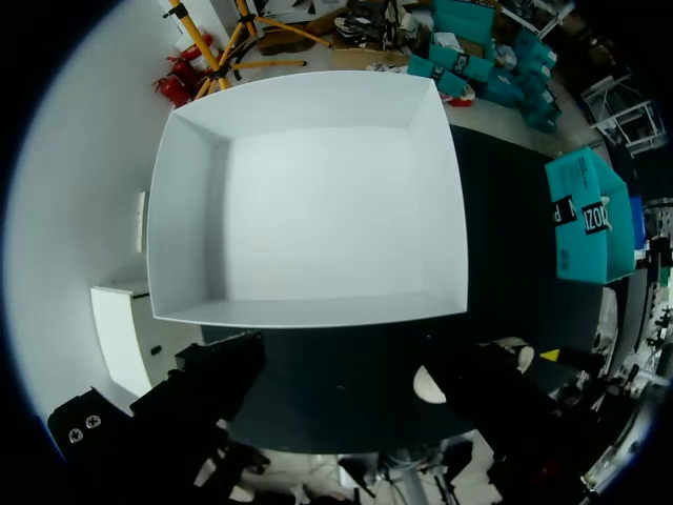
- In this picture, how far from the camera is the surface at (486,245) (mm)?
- 346 mm
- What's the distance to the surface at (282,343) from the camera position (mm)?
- 345 mm
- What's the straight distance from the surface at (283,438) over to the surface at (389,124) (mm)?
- 652 mm
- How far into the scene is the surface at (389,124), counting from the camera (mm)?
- 331 mm
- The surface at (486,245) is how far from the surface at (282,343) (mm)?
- 400 mm
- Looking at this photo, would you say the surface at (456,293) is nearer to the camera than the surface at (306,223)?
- Yep
